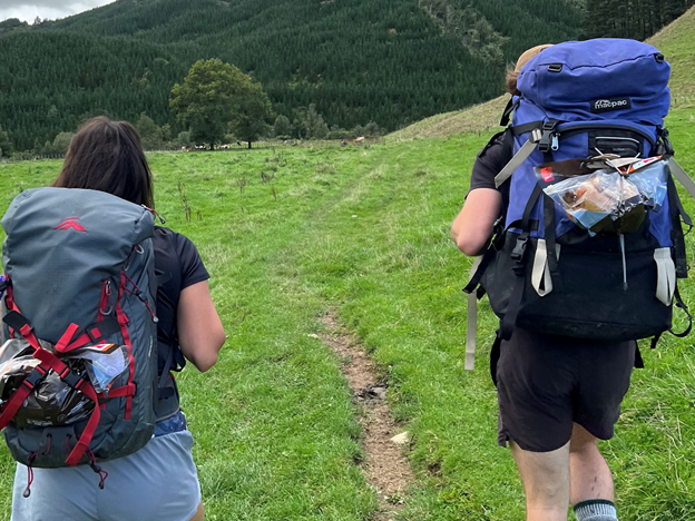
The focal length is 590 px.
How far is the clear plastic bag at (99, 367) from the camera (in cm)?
194.0
